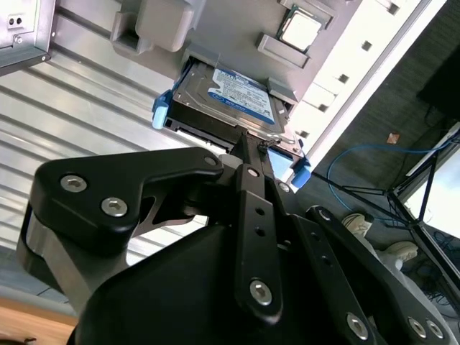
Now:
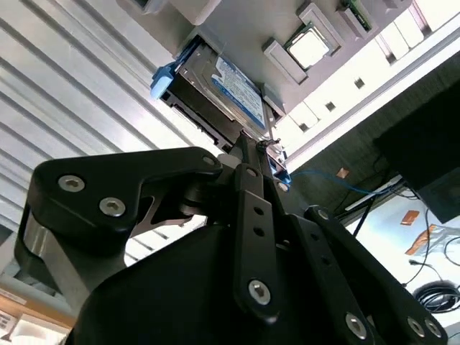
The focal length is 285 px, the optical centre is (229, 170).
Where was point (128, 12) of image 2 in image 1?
[127, 57]
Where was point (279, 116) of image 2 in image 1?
[291, 105]
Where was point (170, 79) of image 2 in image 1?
[166, 107]
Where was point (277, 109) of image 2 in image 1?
[286, 99]
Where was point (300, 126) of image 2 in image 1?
[318, 107]
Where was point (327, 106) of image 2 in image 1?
[340, 79]
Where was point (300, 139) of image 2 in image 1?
[323, 120]
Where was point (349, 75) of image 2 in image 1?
[353, 41]
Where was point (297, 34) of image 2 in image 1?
[285, 20]
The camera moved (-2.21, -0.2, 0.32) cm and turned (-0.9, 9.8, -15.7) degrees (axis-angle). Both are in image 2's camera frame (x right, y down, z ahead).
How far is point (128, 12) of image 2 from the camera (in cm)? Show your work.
Same point in image 1: (127, 57)
Lens distortion: small
Without the rotation = (127, 57) rotated by (0.9, -9.8, 15.7) degrees = (107, 11)
Parallax in x = 107 - 128 = -21 px
Pixels from centre = 107 - 229 = -122 px
Depth = (focal length * move right - pixels from centre * move ahead) / parallax = (285 * (-2.21) - (-122) * 0.32) / (-21) = (-629.85 - (-39.04)) / (-21) = -590.81 / (-21) = 28.1 cm
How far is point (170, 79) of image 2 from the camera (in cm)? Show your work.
Same point in image 1: (166, 107)
Lens distortion: small
Without the rotation = (166, 107) rotated by (0.9, -9.8, 15.7) degrees = (134, 77)
Parallax in x = 134 - 170 = -36 px
Pixels from centre = 134 - 229 = -95 px
Depth = (focal length * move right - pixels from centre * move ahead) / parallax = (285 * (-2.21) - (-95) * 0.32) / (-36) = (-629.85 - (-30.4)) / (-36) = -599.45 / (-36) = 16.7 cm
